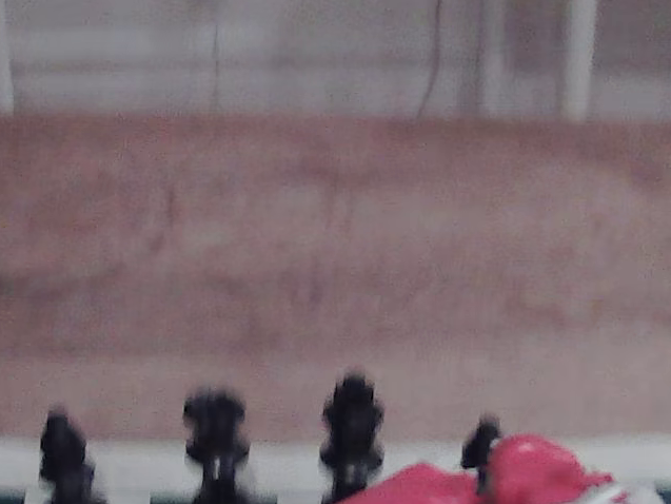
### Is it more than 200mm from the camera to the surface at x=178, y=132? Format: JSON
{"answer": true}

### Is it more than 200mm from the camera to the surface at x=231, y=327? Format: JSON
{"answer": true}

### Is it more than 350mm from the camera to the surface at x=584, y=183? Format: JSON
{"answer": true}

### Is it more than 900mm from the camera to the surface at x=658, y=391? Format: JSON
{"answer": false}

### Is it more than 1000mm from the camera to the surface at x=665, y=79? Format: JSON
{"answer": true}

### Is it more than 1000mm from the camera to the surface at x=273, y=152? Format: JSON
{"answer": false}

